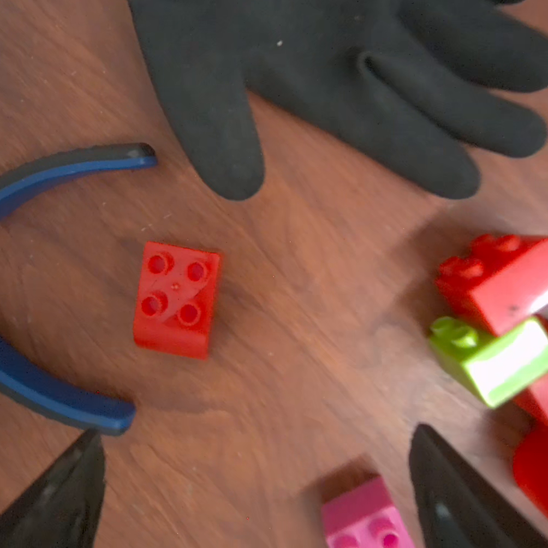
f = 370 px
Operator: State the distance between the gripper fingertips and the pink brick @ <360, 514>. [mm]
Robot: approx. 98 millimeters
Operator: Looking at the image, how far left or right of the fingertips is the loose red brick @ <176, 298> in mm?
Robot: 36 millimeters left
Operator: Tell me how much farther the gripper must advance to line up with the loose red brick @ <176, 298>. [mm]
Robot: approx. 64 millimeters
